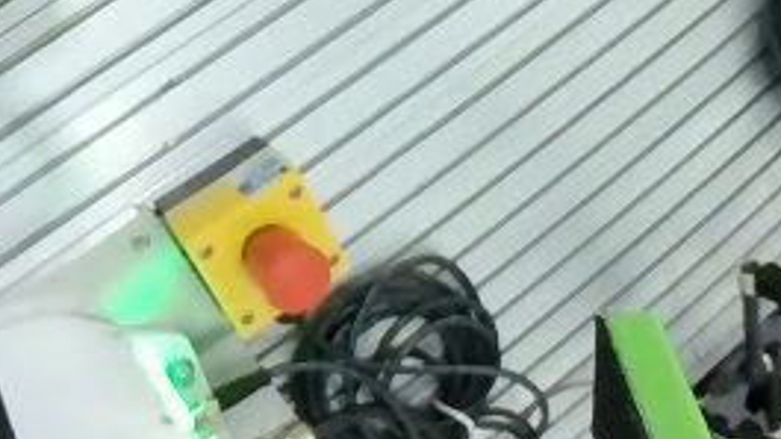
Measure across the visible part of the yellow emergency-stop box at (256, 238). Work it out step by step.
Real size ~ 7.2 cm
Opposite edges: (202, 275), (315, 200)
Size in pixels = sqrt((315 - 202)**2 + (275 - 200)**2) = 136 px
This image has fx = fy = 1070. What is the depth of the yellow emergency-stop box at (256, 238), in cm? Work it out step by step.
Distance = focal length * real size / size in pixels = 1070 * 7.2 / 136 = 56.6 cm
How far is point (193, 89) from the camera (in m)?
0.593
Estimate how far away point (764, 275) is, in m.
0.624
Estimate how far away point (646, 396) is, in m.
0.119
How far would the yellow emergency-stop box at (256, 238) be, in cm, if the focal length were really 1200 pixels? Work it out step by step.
Distance = focal length * real size / size in pixels = 1200 * 7.2 / 136 = 63.5 cm
